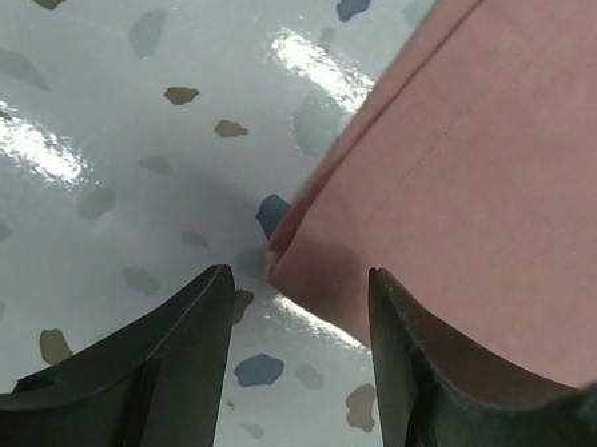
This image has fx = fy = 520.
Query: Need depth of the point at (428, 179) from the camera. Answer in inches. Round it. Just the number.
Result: 6
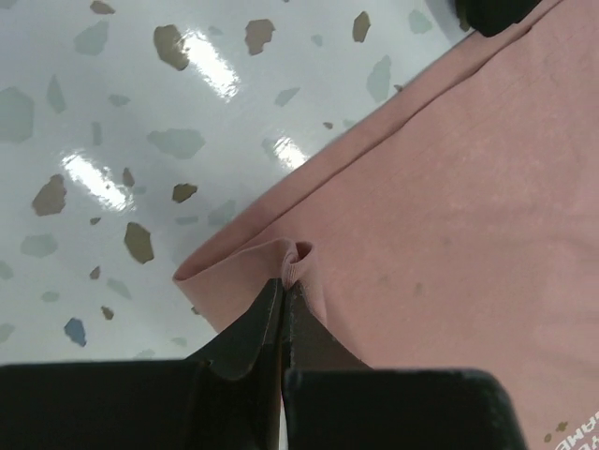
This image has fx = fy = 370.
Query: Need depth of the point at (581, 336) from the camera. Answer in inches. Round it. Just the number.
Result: 10
